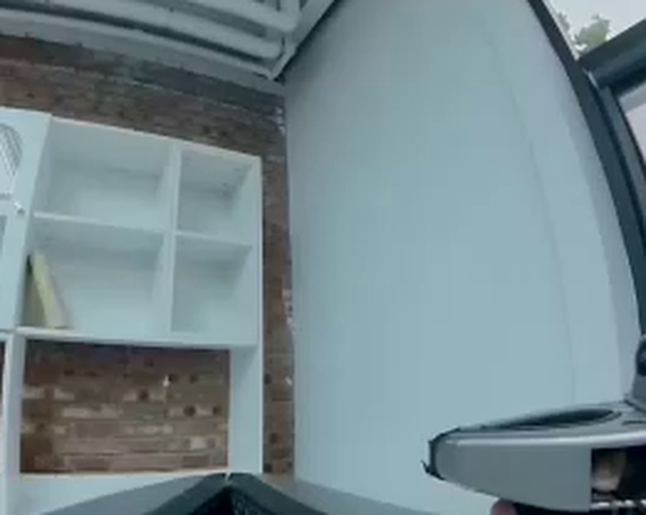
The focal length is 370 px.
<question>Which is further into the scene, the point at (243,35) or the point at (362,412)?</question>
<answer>point at (243,35)</answer>
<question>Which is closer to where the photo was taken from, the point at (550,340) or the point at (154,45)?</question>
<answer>point at (550,340)</answer>
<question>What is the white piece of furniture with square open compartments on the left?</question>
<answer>A shelving unit</answer>
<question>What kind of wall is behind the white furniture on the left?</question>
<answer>A brick wall is behind the white furniture.</answer>
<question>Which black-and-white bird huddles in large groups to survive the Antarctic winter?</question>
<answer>The emperor penguin</answer>
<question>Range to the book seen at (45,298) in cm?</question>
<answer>81.0</answer>
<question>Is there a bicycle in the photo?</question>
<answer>No, there is no bicycle in view.</answer>
